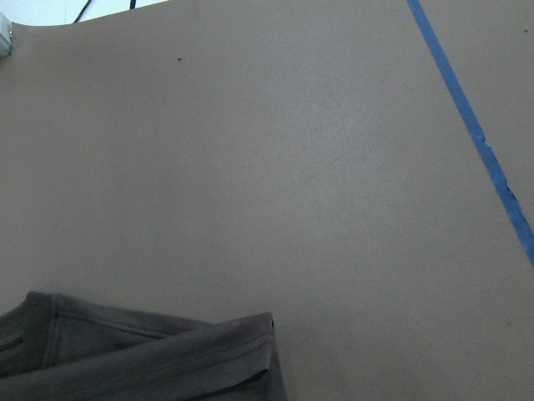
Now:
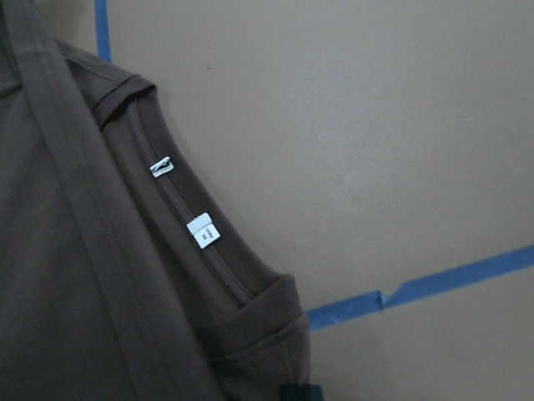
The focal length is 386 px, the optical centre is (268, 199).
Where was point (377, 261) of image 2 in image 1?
out of view
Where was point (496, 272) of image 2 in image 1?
out of view
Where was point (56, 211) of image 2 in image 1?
out of view
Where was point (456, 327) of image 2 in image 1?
out of view
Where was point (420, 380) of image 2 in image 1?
out of view
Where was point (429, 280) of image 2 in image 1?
out of view
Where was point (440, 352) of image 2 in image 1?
out of view
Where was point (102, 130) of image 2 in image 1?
out of view
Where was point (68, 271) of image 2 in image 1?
out of view
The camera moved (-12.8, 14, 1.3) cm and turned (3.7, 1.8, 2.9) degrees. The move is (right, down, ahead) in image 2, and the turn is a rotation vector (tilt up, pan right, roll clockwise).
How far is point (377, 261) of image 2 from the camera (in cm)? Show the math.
Same point in image 1: out of view, so can't triangulate
Estimated depth ≈ 20.2 cm
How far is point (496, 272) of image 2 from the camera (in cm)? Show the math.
Same point in image 1: out of view, so can't triangulate
Estimated depth ≈ 19.4 cm
